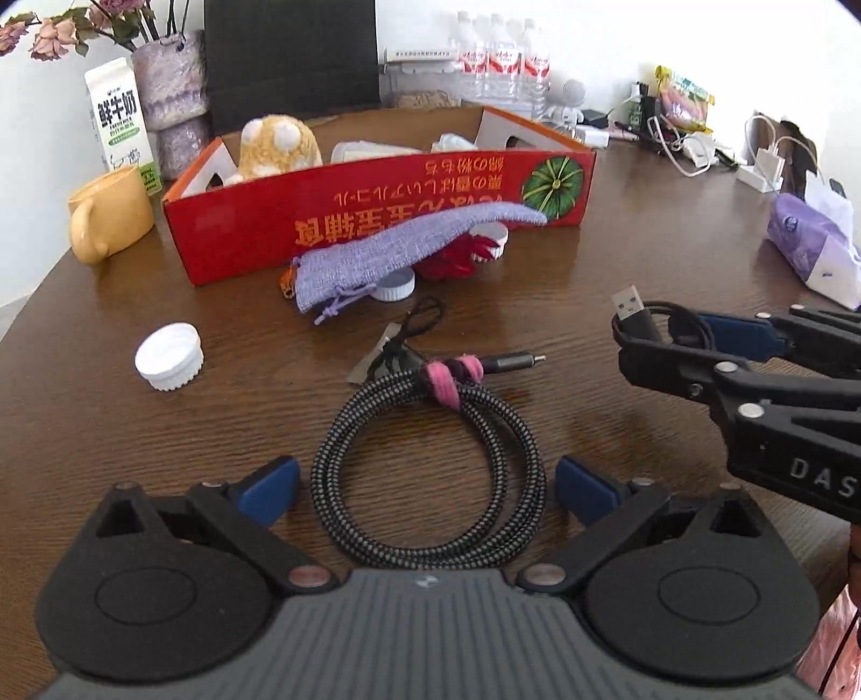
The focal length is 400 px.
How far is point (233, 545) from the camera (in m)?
0.07
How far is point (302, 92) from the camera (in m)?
0.48
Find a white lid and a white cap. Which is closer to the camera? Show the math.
White lid: at (396, 285), depth: about 23.5 cm
White cap: at (168, 358), depth: about 18.4 cm
Compare the depths: 18.4 < 23.5
Closer: white cap
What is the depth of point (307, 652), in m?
0.04
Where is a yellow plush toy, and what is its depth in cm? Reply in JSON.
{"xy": [279, 144], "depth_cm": 25.2}
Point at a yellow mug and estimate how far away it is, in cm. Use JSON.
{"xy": [112, 210], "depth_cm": 29.9}
